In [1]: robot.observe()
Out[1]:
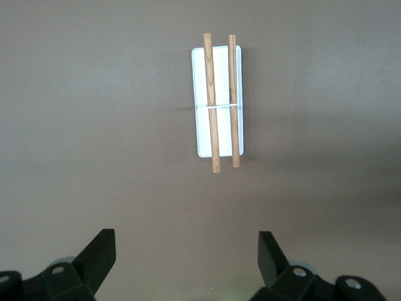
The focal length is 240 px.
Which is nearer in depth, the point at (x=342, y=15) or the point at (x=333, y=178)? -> The point at (x=342, y=15).
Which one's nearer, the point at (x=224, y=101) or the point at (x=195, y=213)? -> The point at (x=224, y=101).
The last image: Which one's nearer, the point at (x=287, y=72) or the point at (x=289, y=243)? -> The point at (x=287, y=72).
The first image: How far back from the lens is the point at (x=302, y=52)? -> Around 0.520 meters.
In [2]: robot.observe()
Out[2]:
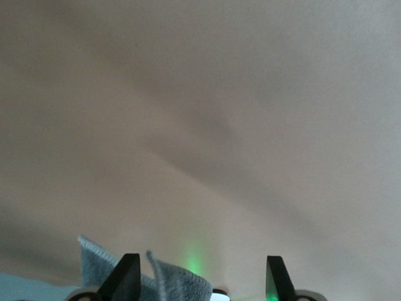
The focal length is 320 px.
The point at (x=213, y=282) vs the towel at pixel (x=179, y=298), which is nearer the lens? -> The towel at pixel (x=179, y=298).
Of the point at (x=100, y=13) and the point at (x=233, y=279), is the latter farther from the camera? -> Yes.
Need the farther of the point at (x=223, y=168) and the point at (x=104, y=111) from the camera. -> The point at (x=223, y=168).
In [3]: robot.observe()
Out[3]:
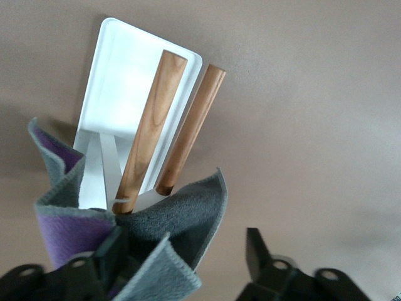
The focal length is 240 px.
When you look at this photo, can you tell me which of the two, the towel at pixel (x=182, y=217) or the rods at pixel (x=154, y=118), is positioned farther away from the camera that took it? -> The towel.
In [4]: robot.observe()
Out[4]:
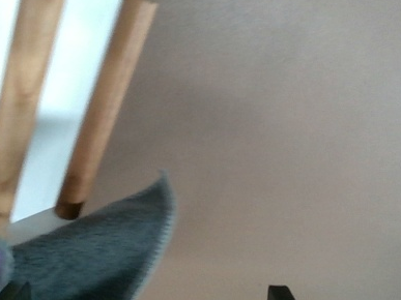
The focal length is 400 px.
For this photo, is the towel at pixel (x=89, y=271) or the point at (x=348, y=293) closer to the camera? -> The towel at pixel (x=89, y=271).
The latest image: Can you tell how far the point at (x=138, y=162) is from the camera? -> Around 0.339 meters.
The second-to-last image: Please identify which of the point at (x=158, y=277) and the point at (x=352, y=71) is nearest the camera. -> The point at (x=158, y=277).
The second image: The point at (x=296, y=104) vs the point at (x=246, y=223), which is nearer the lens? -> The point at (x=296, y=104).
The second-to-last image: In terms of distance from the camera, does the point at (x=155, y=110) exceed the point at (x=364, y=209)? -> No.
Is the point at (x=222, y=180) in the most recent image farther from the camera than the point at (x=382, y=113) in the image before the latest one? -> No.
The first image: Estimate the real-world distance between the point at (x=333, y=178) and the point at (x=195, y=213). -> Around 0.347 meters.
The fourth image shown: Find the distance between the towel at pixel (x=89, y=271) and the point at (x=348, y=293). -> Around 0.503 meters.
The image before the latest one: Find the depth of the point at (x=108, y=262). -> Around 0.123 meters.
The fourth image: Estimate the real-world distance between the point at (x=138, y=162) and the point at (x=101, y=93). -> Around 0.159 meters.
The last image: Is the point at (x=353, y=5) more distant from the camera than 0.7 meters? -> No.
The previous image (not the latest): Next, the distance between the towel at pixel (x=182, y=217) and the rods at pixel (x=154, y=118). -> Around 0.092 meters.
